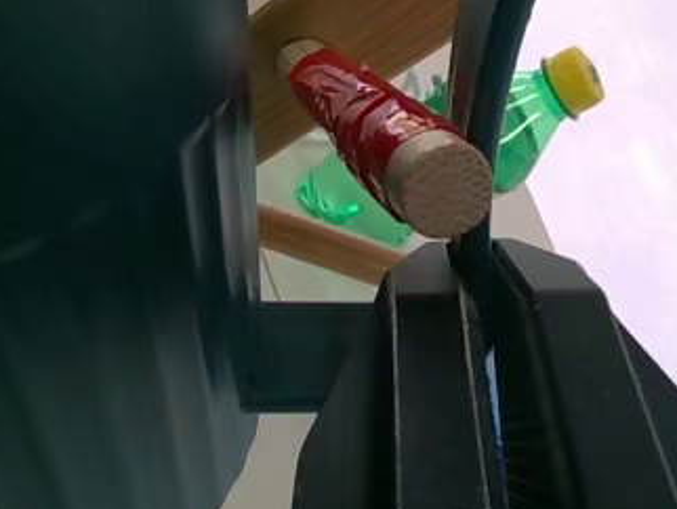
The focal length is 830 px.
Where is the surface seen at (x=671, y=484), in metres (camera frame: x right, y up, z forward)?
(0.025, -0.017, 0.061)

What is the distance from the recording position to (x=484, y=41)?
2.95 inches

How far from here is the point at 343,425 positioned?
6.9 cm

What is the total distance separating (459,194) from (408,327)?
1.3 cm

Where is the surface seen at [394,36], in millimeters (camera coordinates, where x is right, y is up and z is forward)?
(10, 37, 140)

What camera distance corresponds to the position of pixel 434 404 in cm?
6.7

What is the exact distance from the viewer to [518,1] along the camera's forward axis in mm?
72

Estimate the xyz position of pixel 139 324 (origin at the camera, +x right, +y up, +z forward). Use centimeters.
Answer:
(-2.0, -0.7, 8.4)

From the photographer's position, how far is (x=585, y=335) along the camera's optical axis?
72mm

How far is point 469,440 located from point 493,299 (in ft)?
0.080

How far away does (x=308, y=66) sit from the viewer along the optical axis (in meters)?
0.102

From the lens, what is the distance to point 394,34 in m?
0.140

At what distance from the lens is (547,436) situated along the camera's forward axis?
66 millimetres

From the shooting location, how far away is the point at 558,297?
7.7cm
